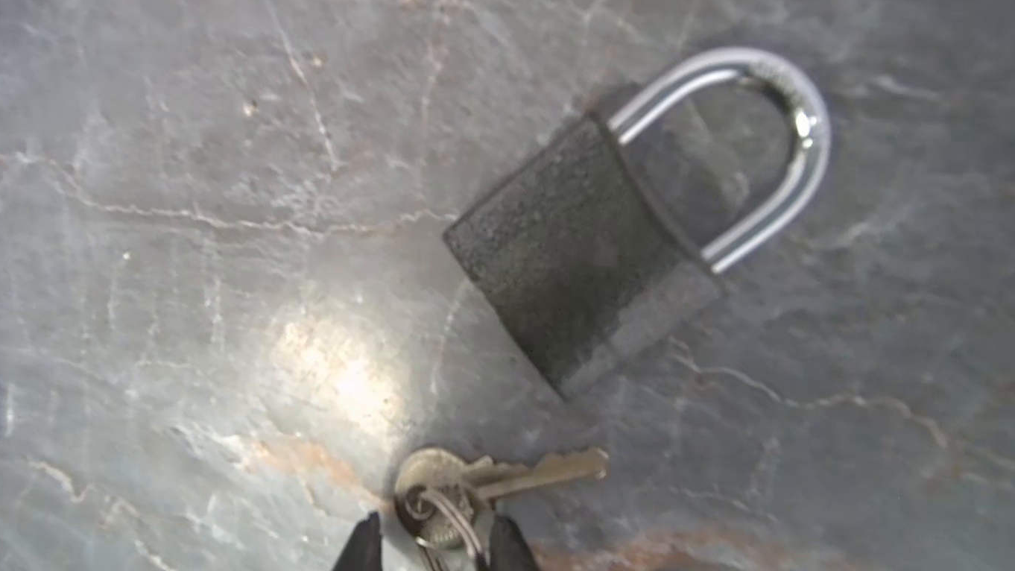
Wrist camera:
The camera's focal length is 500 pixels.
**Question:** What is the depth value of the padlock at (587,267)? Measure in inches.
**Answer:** 2.8 in

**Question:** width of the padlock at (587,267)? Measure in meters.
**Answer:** 0.030 m

